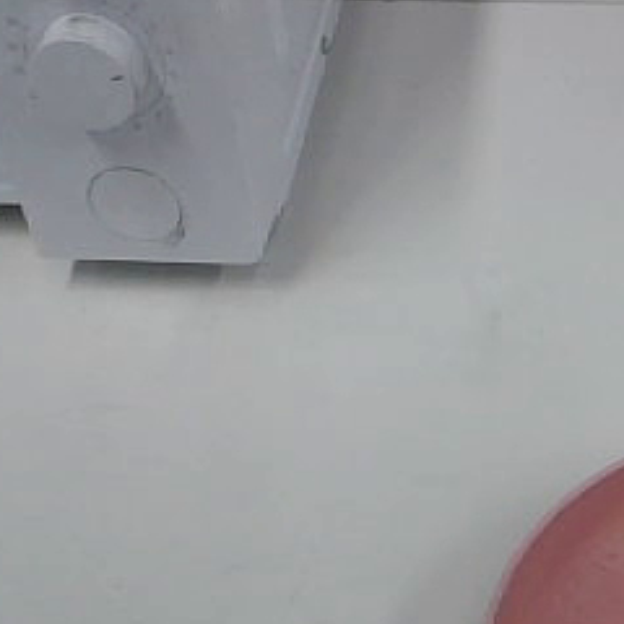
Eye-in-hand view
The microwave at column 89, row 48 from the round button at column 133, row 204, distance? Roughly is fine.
It's about 3 inches.
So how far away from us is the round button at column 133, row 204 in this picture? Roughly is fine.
It's about 19 inches away.
